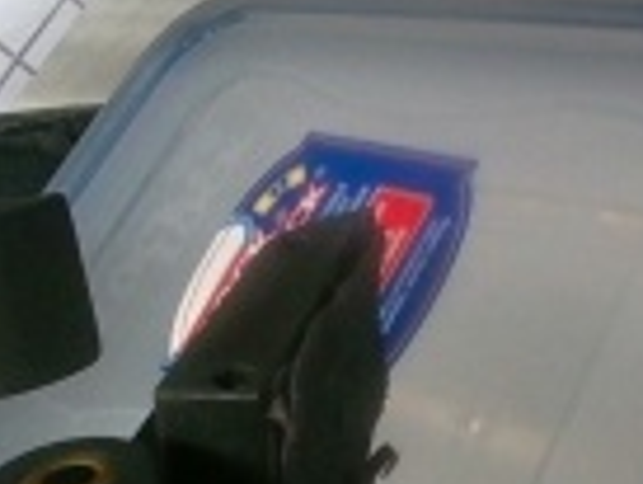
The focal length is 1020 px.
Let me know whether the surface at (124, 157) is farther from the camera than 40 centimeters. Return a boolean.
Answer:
false
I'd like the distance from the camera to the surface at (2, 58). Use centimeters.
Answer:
35.6 centimeters
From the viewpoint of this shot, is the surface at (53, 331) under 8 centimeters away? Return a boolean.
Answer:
false
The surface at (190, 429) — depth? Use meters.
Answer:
0.070 meters
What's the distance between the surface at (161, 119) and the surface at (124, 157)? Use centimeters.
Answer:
0.9 centimeters
